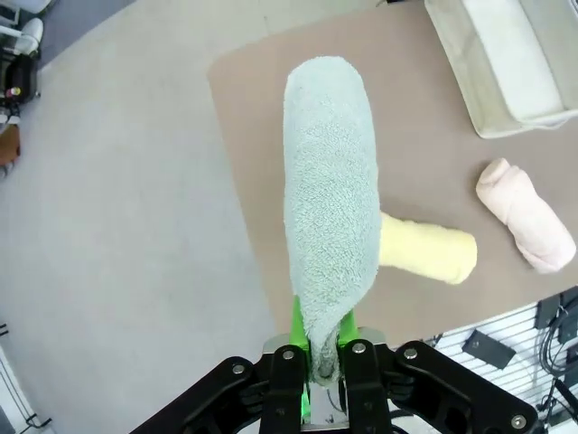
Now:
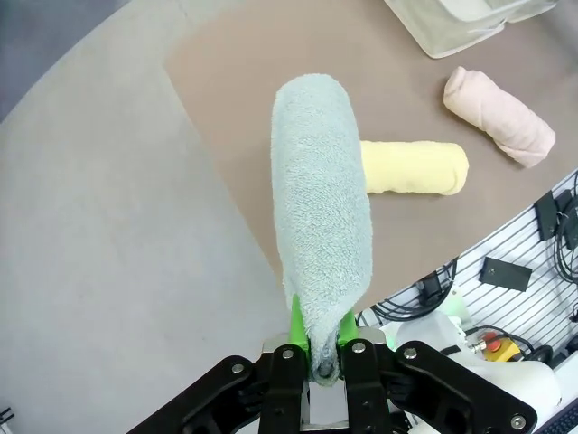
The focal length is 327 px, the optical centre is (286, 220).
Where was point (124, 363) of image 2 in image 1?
[124, 310]
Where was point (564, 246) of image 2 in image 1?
[555, 338]
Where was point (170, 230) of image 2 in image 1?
[196, 200]
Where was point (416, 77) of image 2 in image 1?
[458, 153]
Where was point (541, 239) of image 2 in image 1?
[534, 327]
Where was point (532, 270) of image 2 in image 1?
[516, 352]
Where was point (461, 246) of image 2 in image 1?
[449, 325]
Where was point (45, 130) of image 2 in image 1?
[96, 74]
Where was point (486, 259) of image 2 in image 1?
[475, 331]
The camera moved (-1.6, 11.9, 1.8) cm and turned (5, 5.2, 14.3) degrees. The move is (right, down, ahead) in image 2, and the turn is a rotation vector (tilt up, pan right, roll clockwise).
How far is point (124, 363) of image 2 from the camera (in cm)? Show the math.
Match in image 1: (124, 310)
Lens distortion: too large to triangulate
Estimated depth ~ 158.8 cm
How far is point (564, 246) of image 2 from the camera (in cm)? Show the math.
Match in image 1: (555, 338)
Lens distortion: too large to triangulate
Estimated depth ~ 62.6 cm
